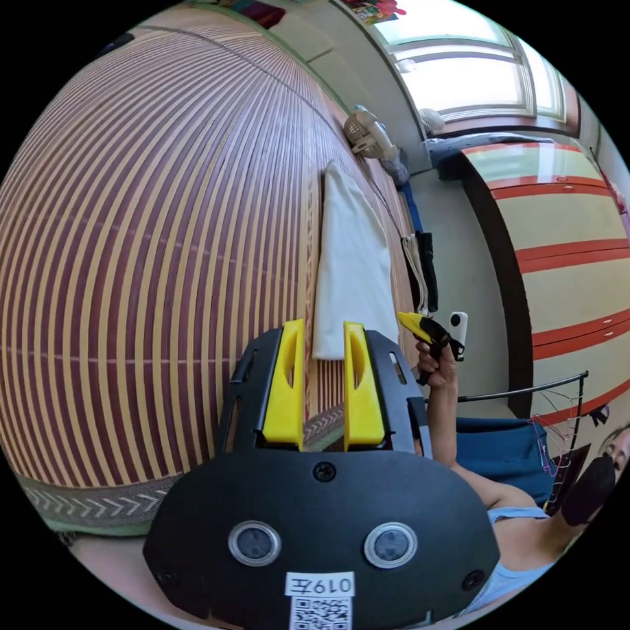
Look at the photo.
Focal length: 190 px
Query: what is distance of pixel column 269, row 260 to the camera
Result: 18.3 cm
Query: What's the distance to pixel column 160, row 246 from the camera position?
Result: 10.0 cm
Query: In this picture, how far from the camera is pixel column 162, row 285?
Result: 10.1 cm
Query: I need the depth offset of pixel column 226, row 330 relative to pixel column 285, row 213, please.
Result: -6.7 cm
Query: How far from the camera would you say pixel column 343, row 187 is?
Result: 29.2 cm
